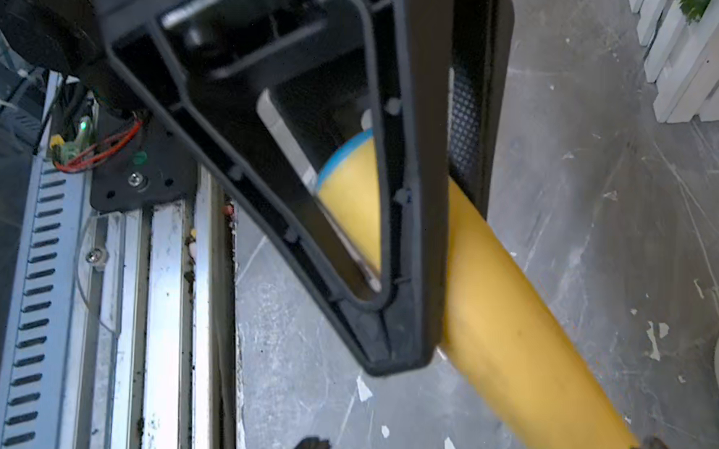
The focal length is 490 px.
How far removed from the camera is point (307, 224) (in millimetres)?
107

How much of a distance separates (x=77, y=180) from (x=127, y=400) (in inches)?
6.22

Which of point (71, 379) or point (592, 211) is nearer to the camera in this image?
point (592, 211)

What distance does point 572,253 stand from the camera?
32.9 cm

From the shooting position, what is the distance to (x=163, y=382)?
14.05 inches

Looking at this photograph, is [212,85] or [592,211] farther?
[592,211]

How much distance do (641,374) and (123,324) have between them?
1.133ft

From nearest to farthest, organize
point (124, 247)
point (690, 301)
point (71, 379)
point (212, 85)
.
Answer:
point (212, 85) → point (690, 301) → point (71, 379) → point (124, 247)

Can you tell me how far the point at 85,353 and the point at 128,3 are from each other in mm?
316

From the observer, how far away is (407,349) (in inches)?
4.06

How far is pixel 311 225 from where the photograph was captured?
0.108 metres

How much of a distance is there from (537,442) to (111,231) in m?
0.365

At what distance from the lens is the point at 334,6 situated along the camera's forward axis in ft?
0.295

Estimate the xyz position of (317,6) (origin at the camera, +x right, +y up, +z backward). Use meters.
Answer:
(-0.007, 0.038, -0.092)

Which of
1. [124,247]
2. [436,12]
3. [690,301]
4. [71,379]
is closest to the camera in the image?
[436,12]

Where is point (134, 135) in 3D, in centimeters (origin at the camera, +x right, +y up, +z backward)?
(-16.0, 6.4, -40.8)

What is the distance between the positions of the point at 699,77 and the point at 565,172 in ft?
0.369

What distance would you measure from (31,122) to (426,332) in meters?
0.408

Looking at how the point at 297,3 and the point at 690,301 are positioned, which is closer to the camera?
the point at 297,3

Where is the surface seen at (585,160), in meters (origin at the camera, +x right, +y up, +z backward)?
(0.176, 0.046, -0.350)

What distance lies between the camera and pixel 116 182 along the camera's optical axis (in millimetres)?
403

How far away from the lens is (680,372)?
0.288m

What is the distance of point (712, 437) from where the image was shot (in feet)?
0.894
